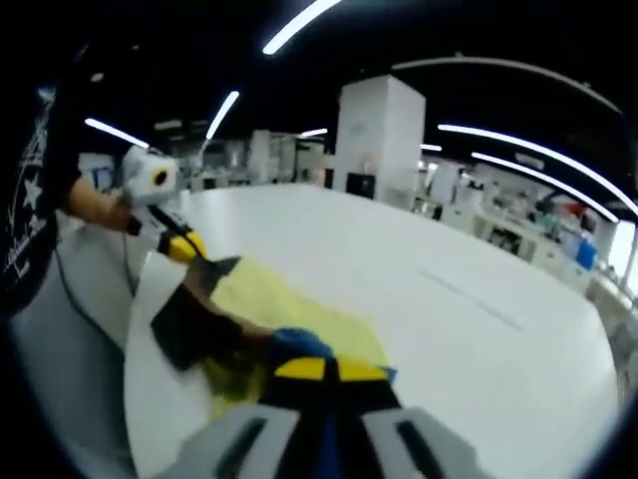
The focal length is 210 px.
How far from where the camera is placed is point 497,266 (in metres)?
0.53

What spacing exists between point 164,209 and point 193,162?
6155 millimetres

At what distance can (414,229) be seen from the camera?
0.80 m

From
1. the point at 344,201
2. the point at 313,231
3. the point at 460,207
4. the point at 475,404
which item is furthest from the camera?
the point at 460,207

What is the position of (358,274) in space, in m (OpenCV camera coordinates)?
(0.066, 0.031, 0.421)

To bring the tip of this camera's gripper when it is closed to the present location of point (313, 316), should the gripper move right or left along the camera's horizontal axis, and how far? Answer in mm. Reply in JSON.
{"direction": "left", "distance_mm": 29}

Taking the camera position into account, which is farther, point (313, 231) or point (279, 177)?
point (279, 177)

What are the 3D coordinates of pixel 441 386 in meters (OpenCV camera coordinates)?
(0.136, 0.150, 0.187)

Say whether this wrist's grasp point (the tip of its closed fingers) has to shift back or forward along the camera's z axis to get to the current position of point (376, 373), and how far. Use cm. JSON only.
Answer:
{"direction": "back", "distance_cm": 4.1}

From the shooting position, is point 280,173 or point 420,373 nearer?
point 420,373

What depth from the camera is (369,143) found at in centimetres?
259.3

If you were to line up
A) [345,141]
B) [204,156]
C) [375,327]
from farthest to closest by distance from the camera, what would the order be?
[204,156]
[345,141]
[375,327]

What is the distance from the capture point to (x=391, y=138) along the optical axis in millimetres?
2456

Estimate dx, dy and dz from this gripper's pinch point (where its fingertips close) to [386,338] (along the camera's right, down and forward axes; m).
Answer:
(0.071, 0.053, 0.136)

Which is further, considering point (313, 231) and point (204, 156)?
point (204, 156)

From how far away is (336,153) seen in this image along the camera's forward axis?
3133 millimetres

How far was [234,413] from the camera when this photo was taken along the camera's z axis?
53mm

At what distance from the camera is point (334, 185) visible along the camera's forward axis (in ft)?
10.96

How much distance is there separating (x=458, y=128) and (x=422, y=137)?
75.12 inches

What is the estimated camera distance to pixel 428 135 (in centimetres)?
472.0

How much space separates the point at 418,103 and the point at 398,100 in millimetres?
577

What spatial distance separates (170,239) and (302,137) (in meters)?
6.46

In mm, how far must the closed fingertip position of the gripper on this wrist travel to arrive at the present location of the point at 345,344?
124

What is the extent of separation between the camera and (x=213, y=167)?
16.164 ft

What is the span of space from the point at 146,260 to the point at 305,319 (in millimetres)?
446

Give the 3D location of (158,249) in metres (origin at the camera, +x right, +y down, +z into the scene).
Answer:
(-0.204, -0.012, 0.194)

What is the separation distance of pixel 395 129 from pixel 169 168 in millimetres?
3051
